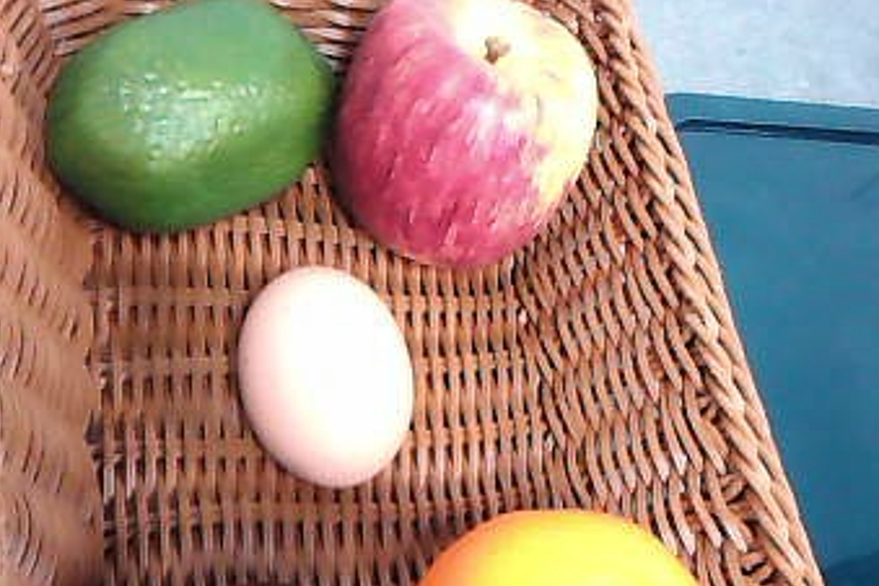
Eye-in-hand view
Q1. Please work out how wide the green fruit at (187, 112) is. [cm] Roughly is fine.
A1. That'd be about 5 centimetres.

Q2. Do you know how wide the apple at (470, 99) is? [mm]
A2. That'd be about 66 millimetres.

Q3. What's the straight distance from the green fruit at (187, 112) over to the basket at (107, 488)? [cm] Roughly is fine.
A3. Around 10 centimetres.

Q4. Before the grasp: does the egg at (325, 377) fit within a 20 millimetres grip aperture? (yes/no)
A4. No

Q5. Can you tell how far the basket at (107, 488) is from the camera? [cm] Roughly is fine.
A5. Maybe 30 centimetres.

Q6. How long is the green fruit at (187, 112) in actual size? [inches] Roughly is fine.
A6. Around 3 inches long.

